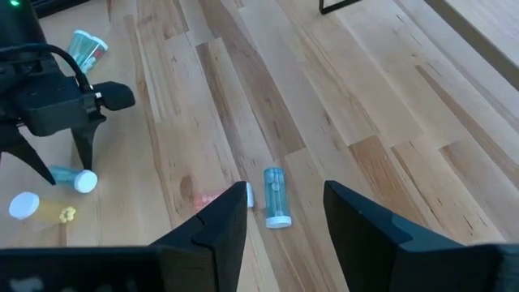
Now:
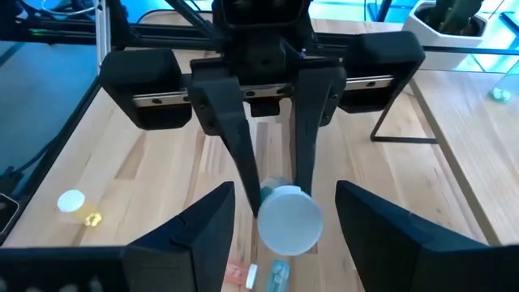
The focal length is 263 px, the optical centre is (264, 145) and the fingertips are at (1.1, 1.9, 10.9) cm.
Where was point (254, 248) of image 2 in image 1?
[241, 169]
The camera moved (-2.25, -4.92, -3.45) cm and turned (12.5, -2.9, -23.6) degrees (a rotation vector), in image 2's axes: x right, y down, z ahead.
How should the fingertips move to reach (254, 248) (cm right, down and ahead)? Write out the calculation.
Match in image 1: (241, 169)
Lens distortion: small
Without the rotation = (241, 169) rotated by (-12.5, 2.9, 23.6) degrees = (233, 218)
Parallax in y = 218 - 248 = -30 px
Pixels from centre = 218 - 145 = 73 px
Depth = (focal length * move down - pixels from centre * move ahead) / parallax = (263 * (-4.92) - 73 * (-3.45)) / (-30) = (-1293.96 - (-251.85)) / (-30) = -1042.11 / (-30) = 34.7 cm
Right of the camera = (x - centre x) * depth / focal length = (254 - 264) * 34.7 / 263 = -1.3 cm
Down from the camera = (y - centre y) * depth / focal length = (248 - 145) * 34.7 / 263 = 13.6 cm
Offset = (right, down, depth) - fingertips = (-1.3, 13.6, 34.7) - (1.1, 1.9, 10.9) = (-2.4, 11.7, 23.8) cm
Between the fingers? no
